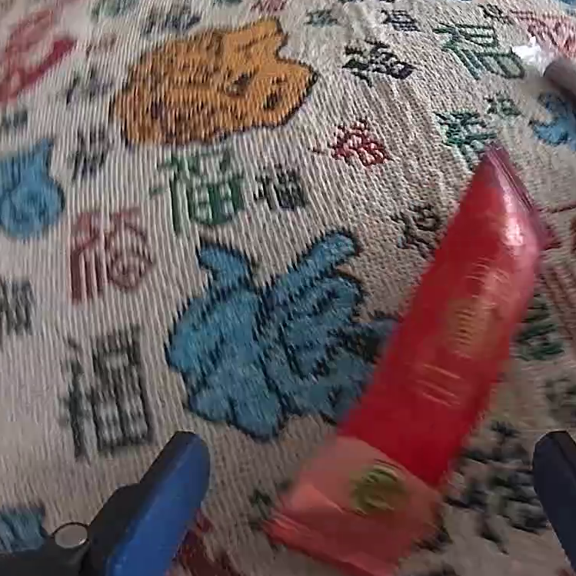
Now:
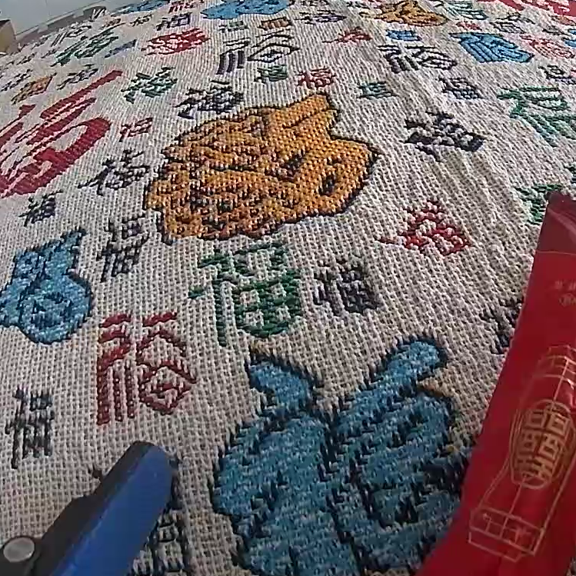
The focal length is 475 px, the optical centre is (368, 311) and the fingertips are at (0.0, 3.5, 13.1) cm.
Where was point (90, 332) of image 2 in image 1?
[63, 227]
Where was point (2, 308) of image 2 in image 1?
out of view
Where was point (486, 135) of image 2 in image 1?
[416, 65]
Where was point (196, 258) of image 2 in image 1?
[155, 162]
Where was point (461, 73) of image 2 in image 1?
[403, 6]
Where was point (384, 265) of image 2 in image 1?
[314, 171]
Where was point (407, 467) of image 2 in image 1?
[322, 333]
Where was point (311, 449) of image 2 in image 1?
[248, 317]
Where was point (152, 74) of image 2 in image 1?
out of view
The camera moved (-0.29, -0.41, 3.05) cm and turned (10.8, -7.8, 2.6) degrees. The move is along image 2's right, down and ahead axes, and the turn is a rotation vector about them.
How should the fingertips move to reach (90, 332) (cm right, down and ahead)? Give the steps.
In image 1: (63, 227)
Lens distortion: too large to triangulate
Estimated depth ~ 13.3 cm
Right of the camera ~ -8.9 cm
Down from the camera ~ 0.7 cm
From the fingertips = (right, down, depth) - fingertips = (-8.9, 0.7, 13.3) - (0.0, 3.5, 13.1) = (-8.9, -2.8, 0.2) cm
Between the fingers? no
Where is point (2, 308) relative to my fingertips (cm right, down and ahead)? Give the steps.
In image 1: out of view, so can't triangulate
Estimated depth ~ 13.9 cm
Right of the camera ~ -13.7 cm
Down from the camera ~ -0.1 cm
From the fingertips = (right, down, depth) - fingertips = (-13.7, -0.1, 13.9) - (0.0, 3.5, 13.1) = (-13.7, -3.6, 0.8) cm
Between the fingers? no
